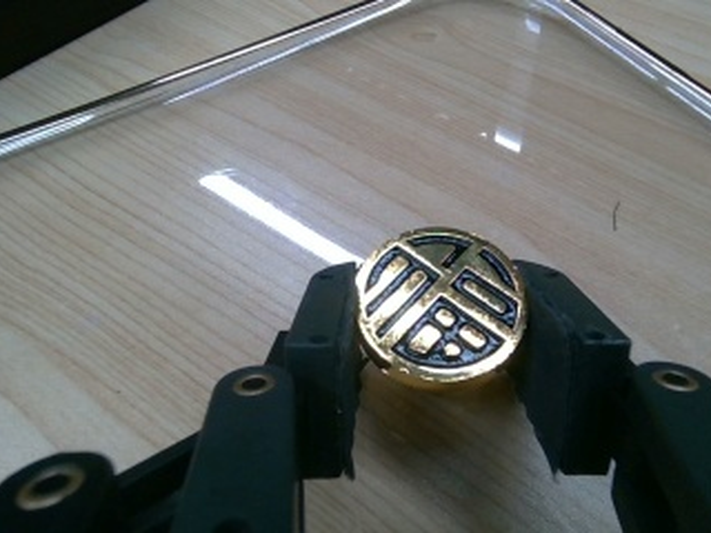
- Find which of pixel <54, 354> and pixel <672, 383> lies farther from the camera.
(A) pixel <672, 383> (B) pixel <54, 354>
- B
- What depth does the camera see pixel <127, 109> at?
(A) 47.5 in (B) 6.5 in (C) 12.7 in (D) 24.5 in
- B
- How far does pixel <38, 116> lie from the point of view of this shot?
(A) 6.6 in (B) 10.0 in
- A
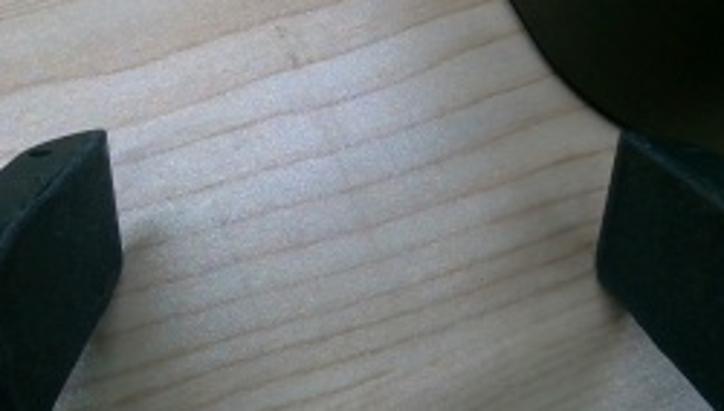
- Find which of pixel <719, 230> and pixel <598, 354> lies farther from the camera.
(A) pixel <719, 230> (B) pixel <598, 354>
- B
- What depth does the camera see pixel <583, 30> at?
(A) 6.0 in (B) 4.2 in
- B
- How far does pixel <499, 232> lie from the point of view of this shot?
(A) 4.1 in (B) 8.1 in
- A
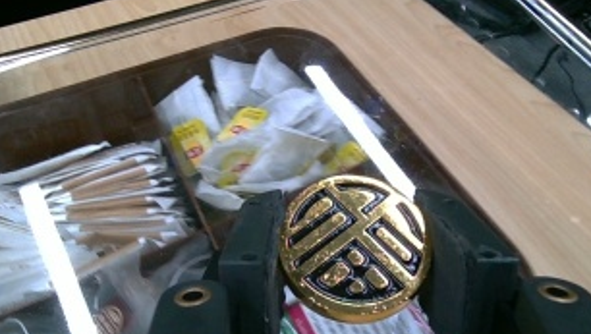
- Find which of pixel <449, 134> and pixel <561, 311> lies farther from the camera.
(A) pixel <561, 311> (B) pixel <449, 134>
- B
- What depth does the camera see pixel <37, 186> at?
(A) 17.7 in (B) 5.5 in (C) 9.8 in
- C
- How far does pixel <126, 180> lie from the point of view of this shot?
(A) 1.2 in (B) 9.9 in (C) 2.4 in (D) 4.8 in
- B
